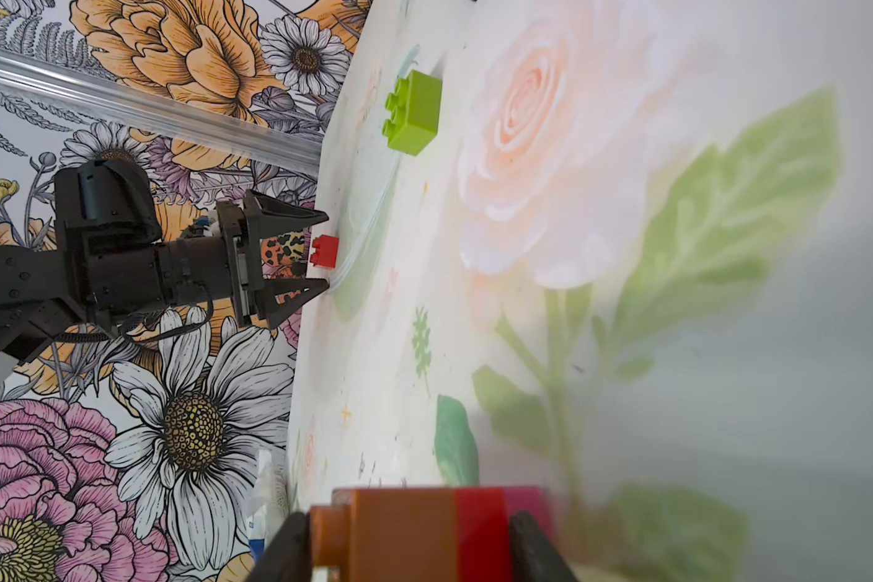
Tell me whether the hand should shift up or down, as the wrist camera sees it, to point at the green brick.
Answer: Shift up, then it points at the green brick.
